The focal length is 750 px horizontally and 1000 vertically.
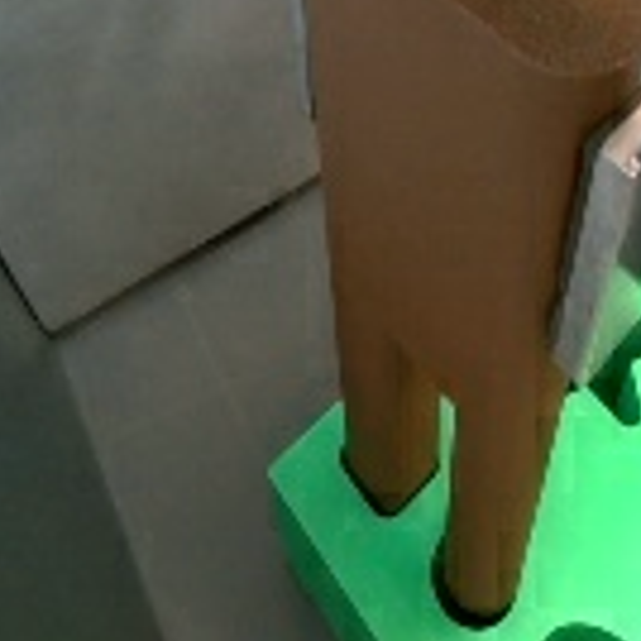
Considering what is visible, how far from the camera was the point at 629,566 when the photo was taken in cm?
21.9

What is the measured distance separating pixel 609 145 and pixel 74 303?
0.895 ft

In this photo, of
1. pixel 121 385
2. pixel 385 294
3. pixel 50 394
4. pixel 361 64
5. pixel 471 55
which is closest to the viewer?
pixel 471 55

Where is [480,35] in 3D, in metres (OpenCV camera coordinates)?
(0.024, -0.032, 0.111)

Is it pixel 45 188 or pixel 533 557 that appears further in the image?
pixel 45 188

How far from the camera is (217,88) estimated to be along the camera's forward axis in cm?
34.5

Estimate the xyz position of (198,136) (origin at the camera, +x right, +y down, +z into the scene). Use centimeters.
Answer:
(-5.3, -6.2, 34.4)

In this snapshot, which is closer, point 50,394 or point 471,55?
point 471,55

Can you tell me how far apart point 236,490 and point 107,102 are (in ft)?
0.445

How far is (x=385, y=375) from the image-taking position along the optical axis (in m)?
0.198

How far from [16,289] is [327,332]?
130mm

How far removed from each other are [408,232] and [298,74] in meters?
0.219

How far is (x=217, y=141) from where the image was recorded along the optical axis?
0.347m

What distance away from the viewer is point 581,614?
213 millimetres

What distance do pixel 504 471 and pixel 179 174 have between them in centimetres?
21.5

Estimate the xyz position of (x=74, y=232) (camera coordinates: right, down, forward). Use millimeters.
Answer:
(-103, -28, 330)

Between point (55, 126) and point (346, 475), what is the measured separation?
0.173 m

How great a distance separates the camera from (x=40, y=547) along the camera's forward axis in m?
0.228

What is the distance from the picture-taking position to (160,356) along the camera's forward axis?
32.9cm

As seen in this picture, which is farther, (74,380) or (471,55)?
(74,380)

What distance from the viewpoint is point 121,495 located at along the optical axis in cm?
29.9

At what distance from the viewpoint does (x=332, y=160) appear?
16.4 cm

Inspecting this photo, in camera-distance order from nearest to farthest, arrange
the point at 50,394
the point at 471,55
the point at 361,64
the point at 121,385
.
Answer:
1. the point at 471,55
2. the point at 361,64
3. the point at 50,394
4. the point at 121,385
